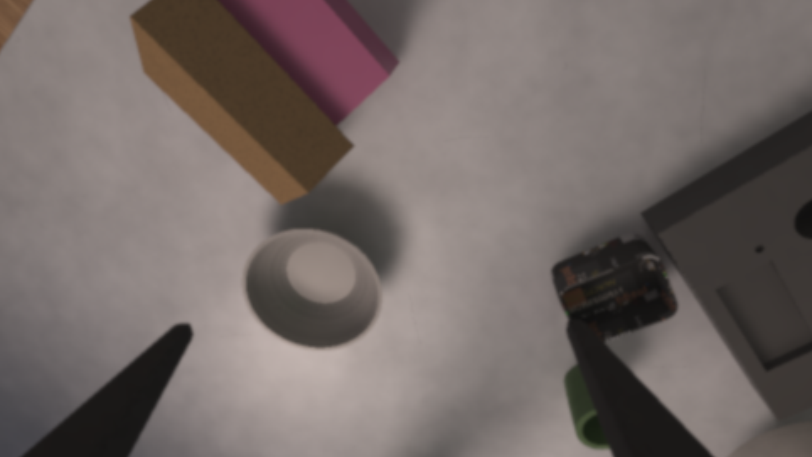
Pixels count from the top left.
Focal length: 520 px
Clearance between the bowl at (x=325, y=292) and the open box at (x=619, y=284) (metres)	0.131 m
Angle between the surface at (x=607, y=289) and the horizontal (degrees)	0 deg
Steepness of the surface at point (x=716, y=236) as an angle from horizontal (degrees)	0 deg
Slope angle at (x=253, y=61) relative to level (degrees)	37 deg
